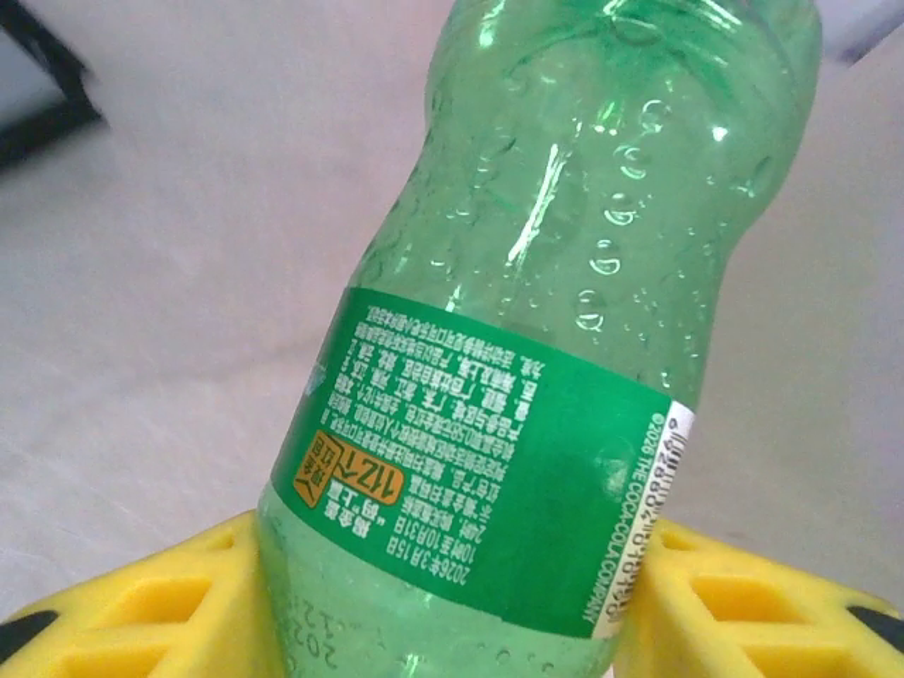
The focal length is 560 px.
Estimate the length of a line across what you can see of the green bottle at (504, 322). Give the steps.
Physical size ≈ 5.1 cm
Edge pixels: (358, 269), (698, 393)
Size in pixels = √((698 - 358)² + (393 - 269)²) = 362 px
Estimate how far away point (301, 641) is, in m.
0.072
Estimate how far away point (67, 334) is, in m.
0.272
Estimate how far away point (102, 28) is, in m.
0.324
